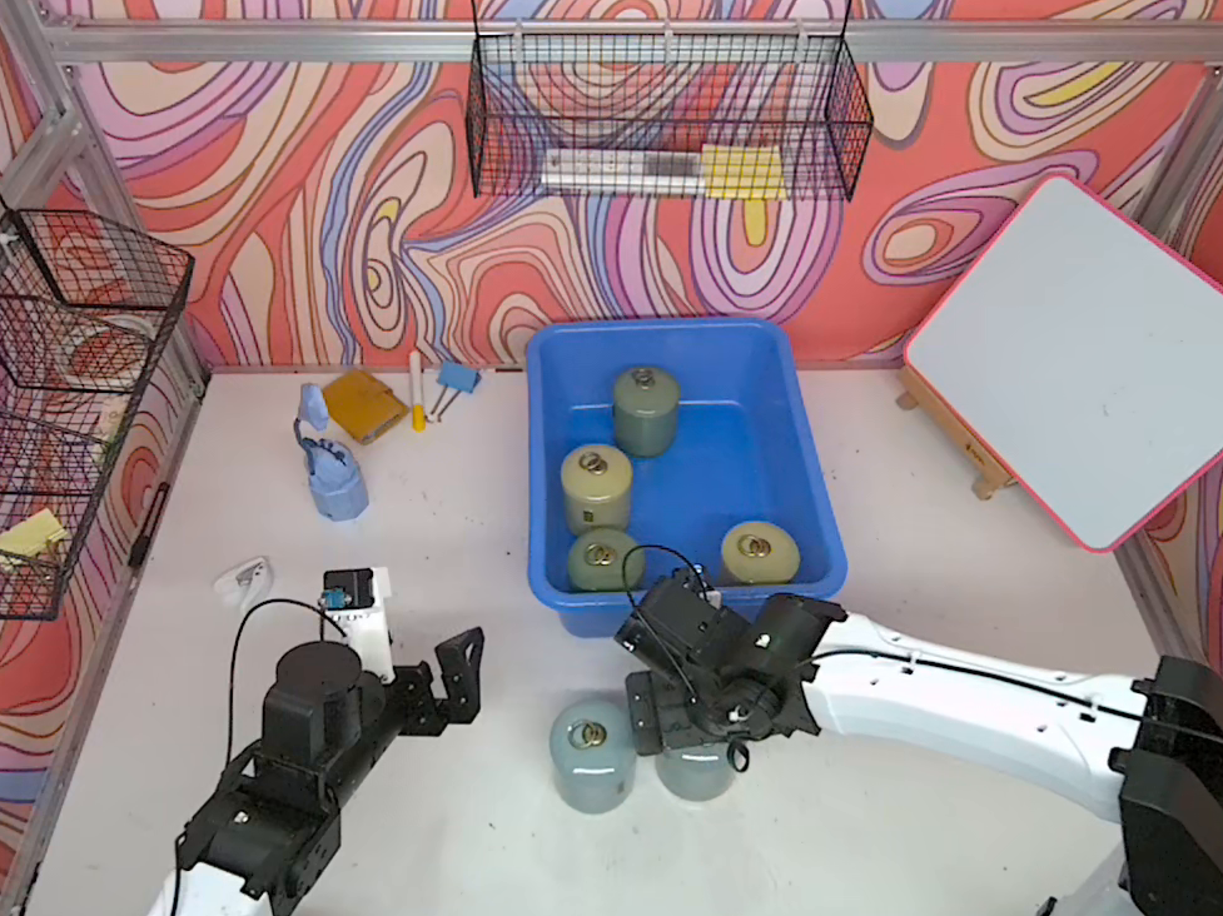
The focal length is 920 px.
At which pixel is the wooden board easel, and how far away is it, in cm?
(990, 477), 106.8 cm
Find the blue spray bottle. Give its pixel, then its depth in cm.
(334, 483), 102.3 cm
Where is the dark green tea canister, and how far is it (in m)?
(647, 398), 1.086 m
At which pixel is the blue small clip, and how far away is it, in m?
(456, 379), 1.215 m
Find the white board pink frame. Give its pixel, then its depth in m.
(1089, 393), 0.988 m
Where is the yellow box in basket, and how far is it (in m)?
(730, 172), 0.836 m
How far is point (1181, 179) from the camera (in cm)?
101.2
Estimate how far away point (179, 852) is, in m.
0.56
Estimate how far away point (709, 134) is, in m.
1.02
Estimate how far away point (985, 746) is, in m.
0.50
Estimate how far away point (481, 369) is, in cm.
123.7
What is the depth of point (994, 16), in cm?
91.9
